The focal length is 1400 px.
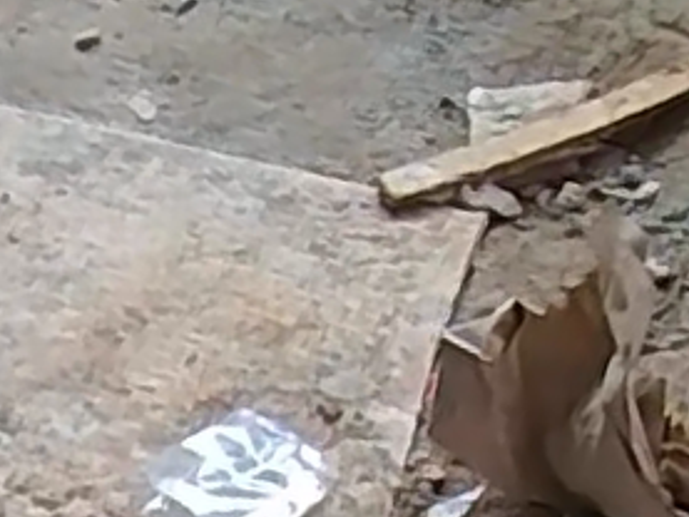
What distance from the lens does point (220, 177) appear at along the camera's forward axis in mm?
796

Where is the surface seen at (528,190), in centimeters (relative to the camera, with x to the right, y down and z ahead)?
(10.0, -3.7, 76.1)

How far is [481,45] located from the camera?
2.835 ft

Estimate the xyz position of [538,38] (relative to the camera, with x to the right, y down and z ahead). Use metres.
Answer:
(0.119, -0.135, 0.851)

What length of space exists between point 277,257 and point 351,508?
0.580ft

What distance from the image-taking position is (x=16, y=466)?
2.090ft

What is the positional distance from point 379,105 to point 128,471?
0.308 m

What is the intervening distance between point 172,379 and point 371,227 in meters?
0.143

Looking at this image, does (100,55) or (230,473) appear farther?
(100,55)

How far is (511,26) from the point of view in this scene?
2.835 ft

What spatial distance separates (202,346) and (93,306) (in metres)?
0.070

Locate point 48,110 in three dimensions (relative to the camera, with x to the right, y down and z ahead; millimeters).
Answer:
(-184, -92, 867)

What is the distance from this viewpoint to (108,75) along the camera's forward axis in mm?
897

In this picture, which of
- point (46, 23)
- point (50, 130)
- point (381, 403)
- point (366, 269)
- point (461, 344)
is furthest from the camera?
point (46, 23)

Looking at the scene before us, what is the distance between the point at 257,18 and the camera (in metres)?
0.932

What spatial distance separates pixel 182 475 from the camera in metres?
0.604

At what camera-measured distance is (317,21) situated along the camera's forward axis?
0.907m

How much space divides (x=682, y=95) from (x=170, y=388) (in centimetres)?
32.3

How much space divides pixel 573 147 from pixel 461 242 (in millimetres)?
90

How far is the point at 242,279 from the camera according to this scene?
72.6 cm

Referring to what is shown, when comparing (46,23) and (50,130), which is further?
(46,23)

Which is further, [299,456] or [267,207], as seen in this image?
[267,207]

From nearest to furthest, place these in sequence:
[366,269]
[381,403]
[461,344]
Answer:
[461,344], [381,403], [366,269]
